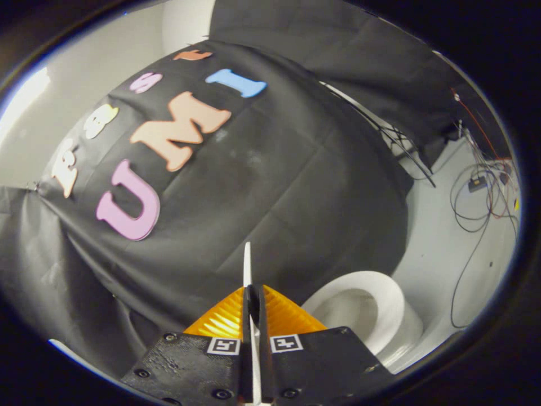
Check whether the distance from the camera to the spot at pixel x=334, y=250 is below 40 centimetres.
no
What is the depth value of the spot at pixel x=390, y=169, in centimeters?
66.7 centimetres or so.
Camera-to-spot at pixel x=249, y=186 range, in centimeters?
60.3 centimetres, roughly.
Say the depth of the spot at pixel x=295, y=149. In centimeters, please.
It's roughly 62.4 centimetres from the lens.
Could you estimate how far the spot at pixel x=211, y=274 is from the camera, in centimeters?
Its depth is about 57.2 centimetres.
